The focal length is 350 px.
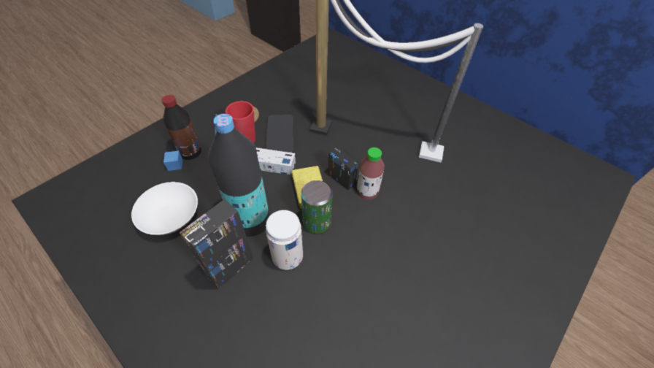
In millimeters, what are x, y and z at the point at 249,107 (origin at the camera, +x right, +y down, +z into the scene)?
(-206, -202, 924)

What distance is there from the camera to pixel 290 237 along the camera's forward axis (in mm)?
647

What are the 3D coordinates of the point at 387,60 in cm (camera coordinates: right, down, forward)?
(21.7, -44.1, 124.3)

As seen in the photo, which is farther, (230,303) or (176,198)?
(176,198)

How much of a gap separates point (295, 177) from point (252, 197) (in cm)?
19.0

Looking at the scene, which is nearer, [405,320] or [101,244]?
[405,320]

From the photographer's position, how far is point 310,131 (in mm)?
1005

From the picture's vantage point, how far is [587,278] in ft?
2.459

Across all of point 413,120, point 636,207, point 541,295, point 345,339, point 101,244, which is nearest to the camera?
point 345,339

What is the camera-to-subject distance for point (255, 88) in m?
1.127

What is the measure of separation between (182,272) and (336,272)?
0.325 metres

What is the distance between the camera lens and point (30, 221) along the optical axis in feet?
2.645

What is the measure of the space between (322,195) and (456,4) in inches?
27.85

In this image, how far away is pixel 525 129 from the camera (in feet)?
3.396

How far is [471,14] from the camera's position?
38.56 inches

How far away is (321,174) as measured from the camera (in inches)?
35.93

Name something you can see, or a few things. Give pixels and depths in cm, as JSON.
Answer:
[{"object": "jar", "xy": [285, 239], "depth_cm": 64.5}, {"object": "bottle", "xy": [239, 174], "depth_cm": 62.4}, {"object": "can", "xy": [316, 206], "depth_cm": 71.1}]

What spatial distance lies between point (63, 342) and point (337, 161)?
4.029 feet
